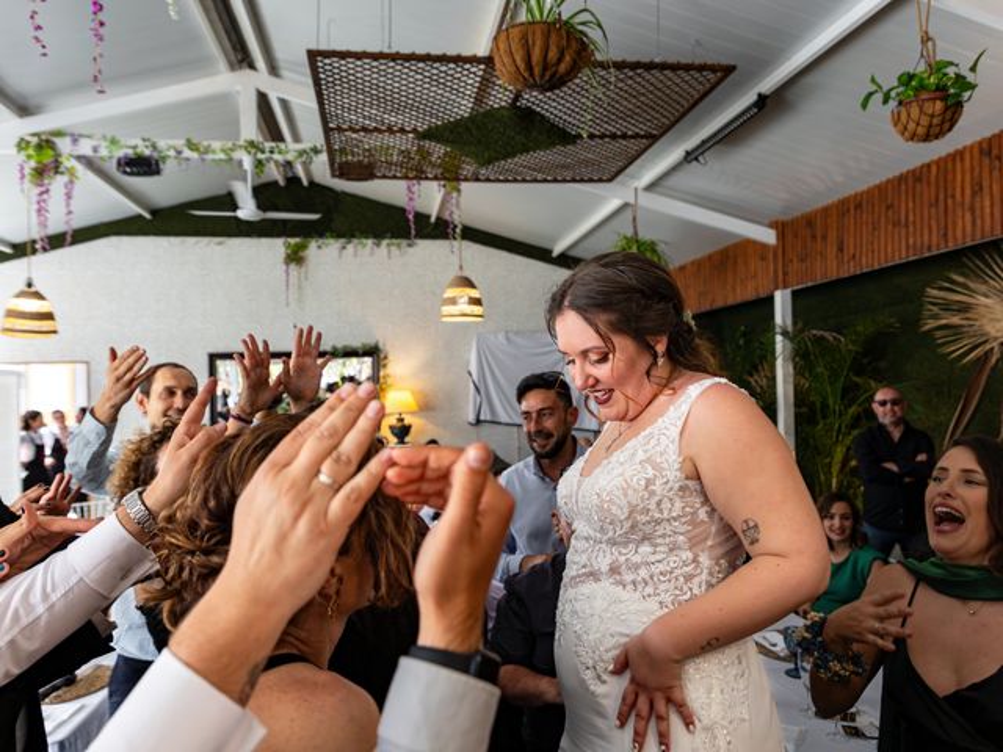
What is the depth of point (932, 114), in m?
3.451
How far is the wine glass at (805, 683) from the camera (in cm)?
232.2
